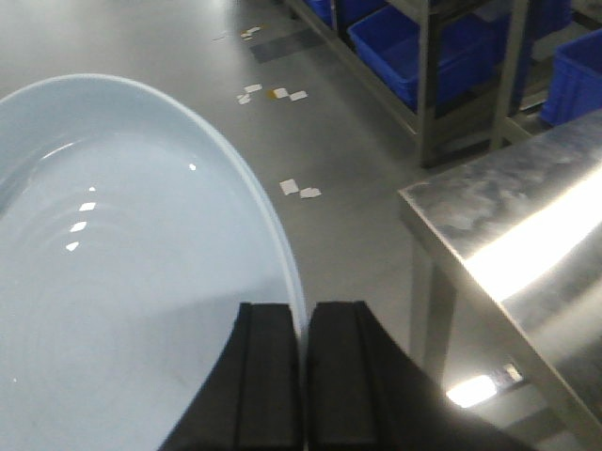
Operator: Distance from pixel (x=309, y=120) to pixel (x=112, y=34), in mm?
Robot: About 1451 mm
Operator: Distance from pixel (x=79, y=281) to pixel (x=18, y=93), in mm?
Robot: About 77 mm
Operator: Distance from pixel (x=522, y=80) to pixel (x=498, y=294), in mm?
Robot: About 844 mm
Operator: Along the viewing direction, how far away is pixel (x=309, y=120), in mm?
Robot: About 1823 mm
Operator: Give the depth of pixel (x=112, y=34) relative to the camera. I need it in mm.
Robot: About 2586 mm
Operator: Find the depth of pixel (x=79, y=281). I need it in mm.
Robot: About 165 mm
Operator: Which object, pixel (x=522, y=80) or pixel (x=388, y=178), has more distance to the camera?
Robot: Pixel (x=388, y=178)
